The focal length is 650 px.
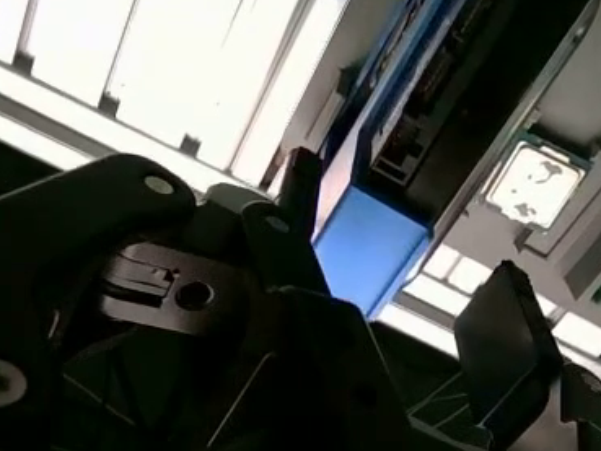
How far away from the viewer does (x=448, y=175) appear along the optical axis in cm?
13.5

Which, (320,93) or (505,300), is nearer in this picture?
(505,300)

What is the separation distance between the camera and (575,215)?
27.9 cm

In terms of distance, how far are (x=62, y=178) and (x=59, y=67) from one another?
0.22 meters

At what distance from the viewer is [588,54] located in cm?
25.8

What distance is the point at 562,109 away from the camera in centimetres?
26.8

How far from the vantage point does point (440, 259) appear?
31.5 cm

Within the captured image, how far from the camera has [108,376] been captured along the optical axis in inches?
53.28

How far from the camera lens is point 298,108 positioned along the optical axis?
288 mm

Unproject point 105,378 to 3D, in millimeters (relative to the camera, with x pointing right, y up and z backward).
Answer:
(-423, -333, -1404)

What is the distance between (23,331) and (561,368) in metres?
0.09

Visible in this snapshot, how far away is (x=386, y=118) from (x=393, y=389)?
7.1 centimetres

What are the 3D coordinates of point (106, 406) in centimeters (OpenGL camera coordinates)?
(-42.7, -40.0, -142.3)

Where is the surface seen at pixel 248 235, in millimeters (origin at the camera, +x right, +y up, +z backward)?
(-9, -2, -110)

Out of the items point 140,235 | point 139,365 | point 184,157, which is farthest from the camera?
point 139,365

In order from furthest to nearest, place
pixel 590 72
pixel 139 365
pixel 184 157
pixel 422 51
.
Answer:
pixel 139 365, pixel 184 157, pixel 590 72, pixel 422 51

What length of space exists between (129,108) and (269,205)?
0.651 ft

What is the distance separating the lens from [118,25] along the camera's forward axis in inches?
11.26

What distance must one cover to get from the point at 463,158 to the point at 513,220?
6.69 inches

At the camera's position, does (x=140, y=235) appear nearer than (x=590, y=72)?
Yes

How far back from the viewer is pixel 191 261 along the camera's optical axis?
4.01 inches

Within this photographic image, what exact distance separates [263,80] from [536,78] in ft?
0.58

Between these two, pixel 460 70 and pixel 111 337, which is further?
pixel 460 70
